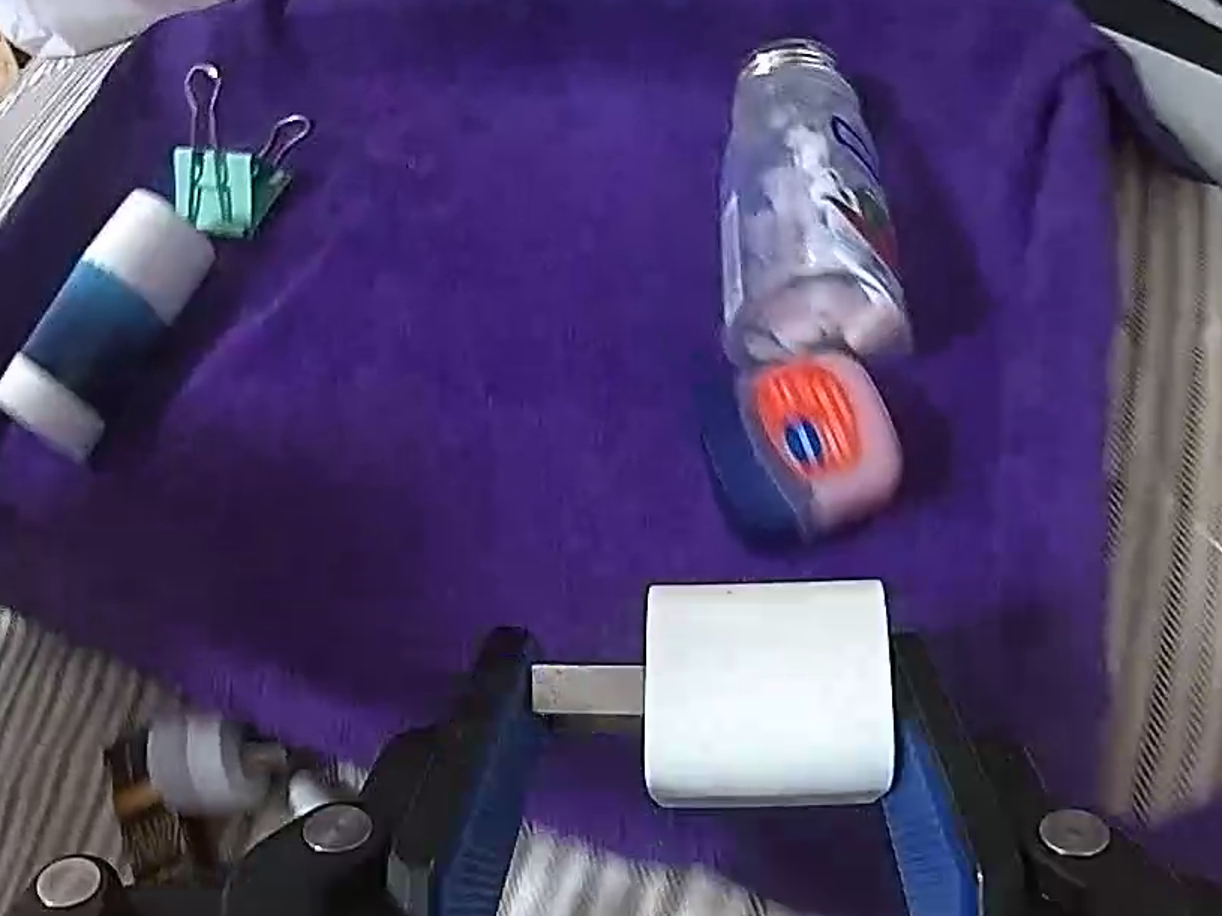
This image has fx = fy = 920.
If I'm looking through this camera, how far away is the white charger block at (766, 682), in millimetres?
It's roughly 102 mm from the lens.

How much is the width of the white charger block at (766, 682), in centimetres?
Just about 2.8 cm.

